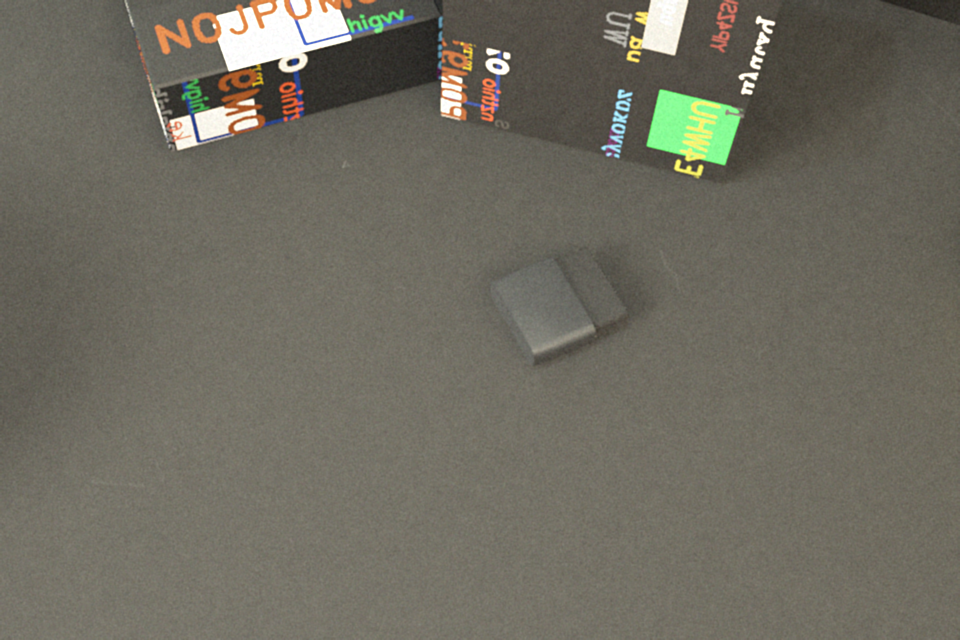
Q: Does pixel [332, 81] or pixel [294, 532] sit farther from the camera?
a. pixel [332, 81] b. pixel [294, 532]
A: a
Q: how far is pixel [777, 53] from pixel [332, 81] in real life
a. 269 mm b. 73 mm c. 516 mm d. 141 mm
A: d
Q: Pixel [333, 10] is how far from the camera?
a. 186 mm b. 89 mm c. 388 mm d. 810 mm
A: c
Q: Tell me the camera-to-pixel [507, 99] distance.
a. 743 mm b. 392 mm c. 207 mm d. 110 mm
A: b
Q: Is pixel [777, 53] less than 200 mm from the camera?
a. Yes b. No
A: b
